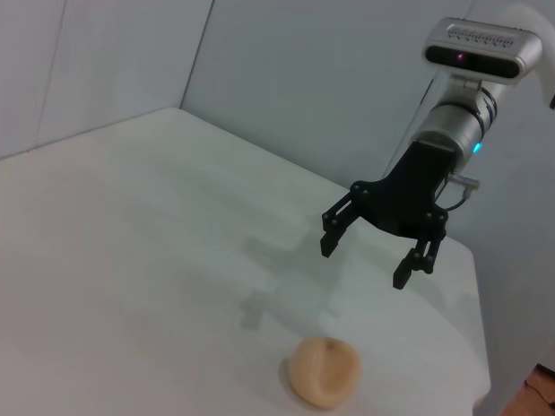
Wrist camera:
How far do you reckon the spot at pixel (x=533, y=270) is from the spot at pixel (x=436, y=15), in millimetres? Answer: 446 mm.
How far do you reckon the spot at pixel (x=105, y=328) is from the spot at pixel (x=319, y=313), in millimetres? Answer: 228 mm.
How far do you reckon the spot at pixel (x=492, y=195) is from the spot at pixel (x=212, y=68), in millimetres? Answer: 523 mm.
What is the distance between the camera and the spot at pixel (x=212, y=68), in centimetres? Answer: 96.9 cm.
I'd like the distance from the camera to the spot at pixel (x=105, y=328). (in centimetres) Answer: 43.7 cm.
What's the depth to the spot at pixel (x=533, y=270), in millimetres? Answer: 925 mm.
